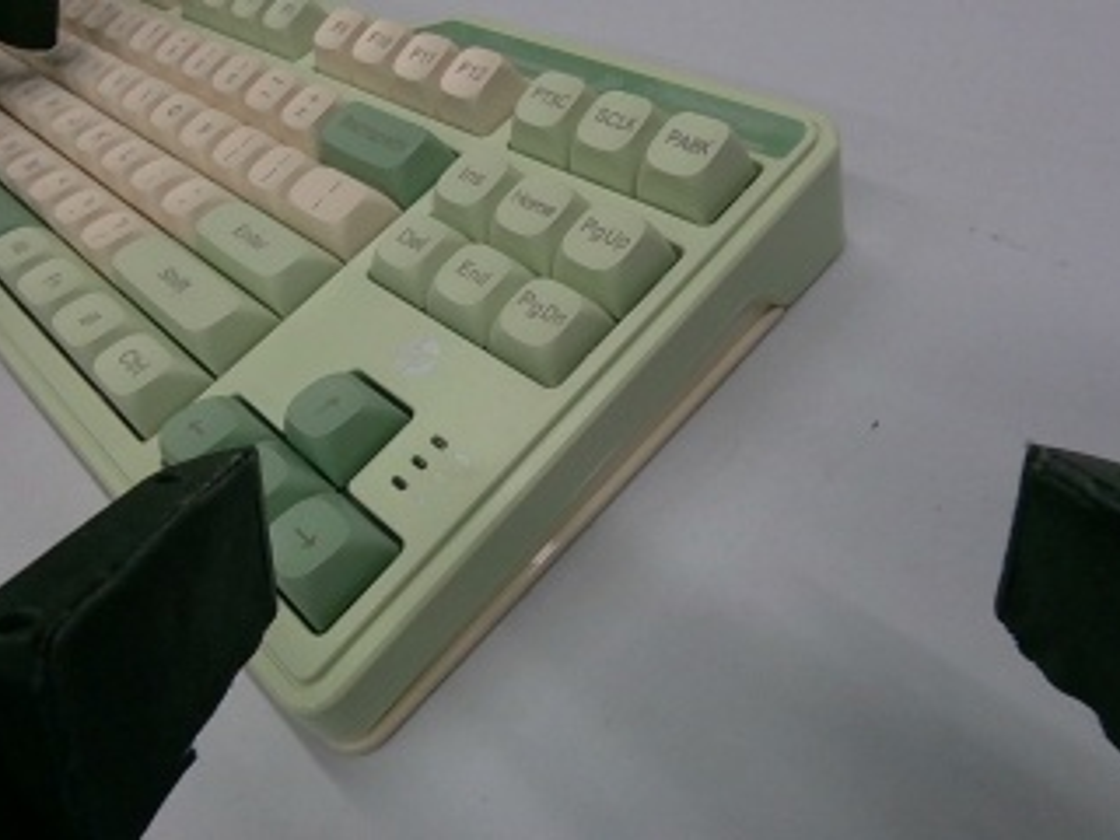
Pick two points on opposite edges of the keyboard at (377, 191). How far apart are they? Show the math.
Physical size ≈ 15.0 cm
Edges: (65, 440), (563, 43)
Apparent size = √((563 − 65)² + (440 − 43)²) = 637 px
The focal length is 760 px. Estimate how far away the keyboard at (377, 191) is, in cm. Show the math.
Depth = focal length × physical size ÷ apparent size = 760 × 15.0 ÷ 637 = 17.9 cm
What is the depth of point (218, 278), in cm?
17.0
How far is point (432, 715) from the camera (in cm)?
13.3
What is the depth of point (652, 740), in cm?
12.3
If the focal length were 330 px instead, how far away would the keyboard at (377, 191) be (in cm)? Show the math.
Depth = focal length × physical size ÷ apparent size = 330 × 15.0 ÷ 637 = 7.8 cm
